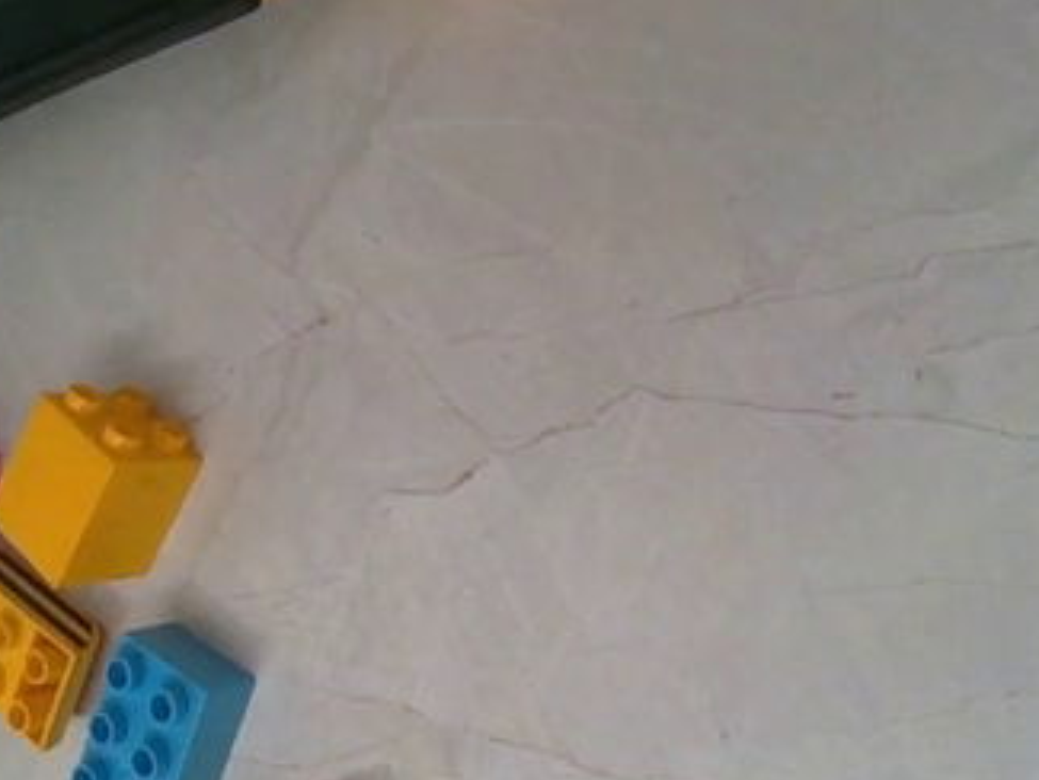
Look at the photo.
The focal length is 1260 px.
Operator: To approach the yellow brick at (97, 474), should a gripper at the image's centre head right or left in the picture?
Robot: left
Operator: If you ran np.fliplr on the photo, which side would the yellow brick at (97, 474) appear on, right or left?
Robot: right
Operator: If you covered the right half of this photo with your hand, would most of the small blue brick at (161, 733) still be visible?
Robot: yes
